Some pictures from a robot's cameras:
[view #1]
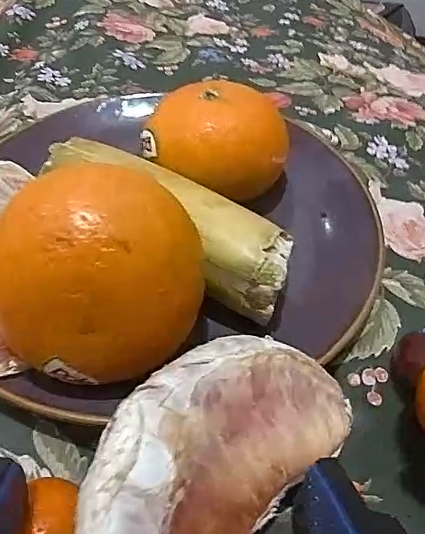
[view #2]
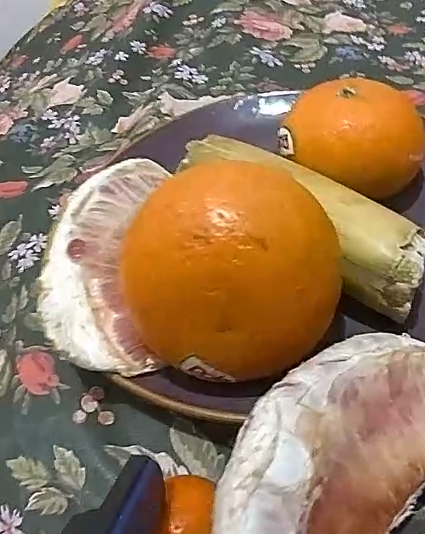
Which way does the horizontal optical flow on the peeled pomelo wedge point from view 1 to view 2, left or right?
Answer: right
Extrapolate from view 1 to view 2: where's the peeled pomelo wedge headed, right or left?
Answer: right
